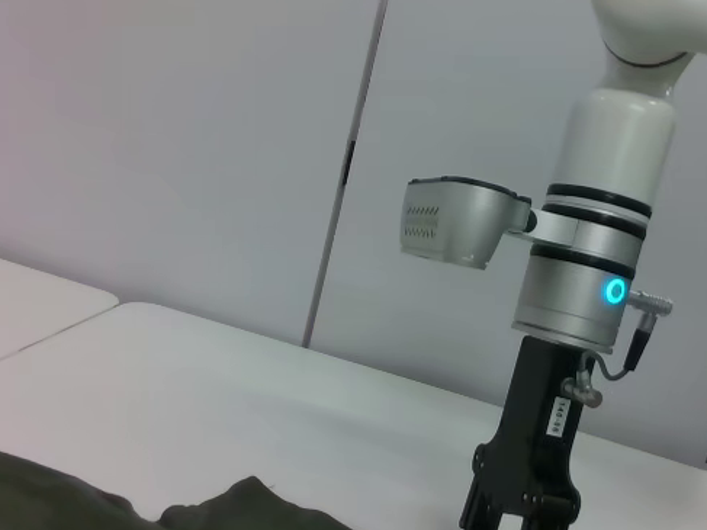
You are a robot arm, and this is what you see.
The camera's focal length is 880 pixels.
Question: Next, the distance between point <29, 285> and point <511, 511>. Give it in inches. Format: JSON
Answer: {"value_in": 21.2}

Question: Give an estimate of the distance between point <129, 262> and point <472, 209>. Give it in inches. Format: JSON
Answer: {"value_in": 19.6}

Question: how much deeper in the frame is point <359, 222> than point <472, 209>
Give it in inches. Format: JSON
Answer: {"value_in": 14.4}

Question: camera distance: point <129, 262> less than point <511, 511>? Format: JSON
Answer: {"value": false}

Question: Estimate the distance between the camera and point <198, 344>. Give it in inches. Format: JSON
Answer: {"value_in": 30.3}

Question: Quick one: depth of point <52, 35> (inches)? Format: JSON
Answer: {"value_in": 31.7}

Question: Estimate how far from the lens point <29, 285> is. Give it in inches. Format: JSON
Answer: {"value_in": 32.2}

Question: What's the distance between point <198, 344> and point <52, 35> (inches)? Format: JSON
Answer: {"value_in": 12.1}

